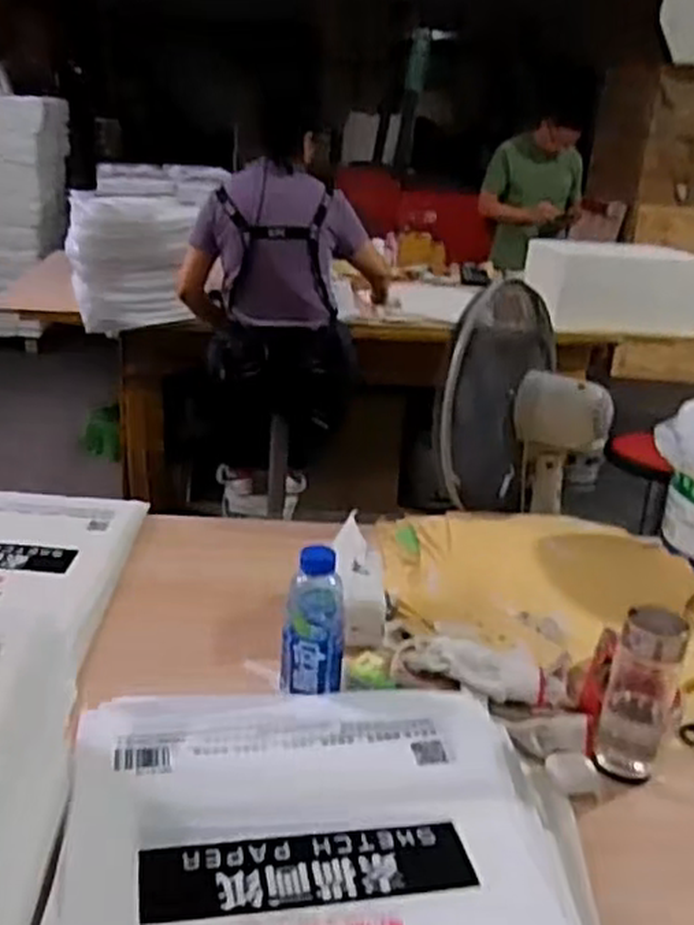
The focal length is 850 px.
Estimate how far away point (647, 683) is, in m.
0.862
